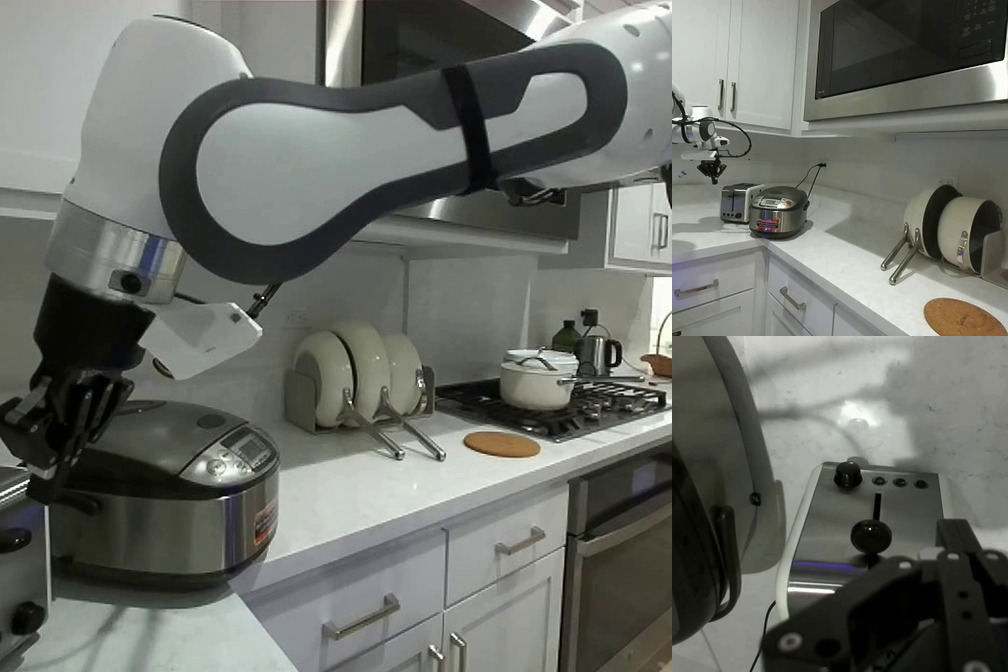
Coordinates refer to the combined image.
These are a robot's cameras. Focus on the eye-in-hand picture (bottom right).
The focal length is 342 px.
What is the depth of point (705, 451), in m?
0.275
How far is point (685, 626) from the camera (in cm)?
30.7
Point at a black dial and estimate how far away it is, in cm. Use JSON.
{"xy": [847, 474], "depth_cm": 34.4}
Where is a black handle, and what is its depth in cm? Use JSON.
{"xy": [725, 559], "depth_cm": 32.2}
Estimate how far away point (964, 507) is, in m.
0.447
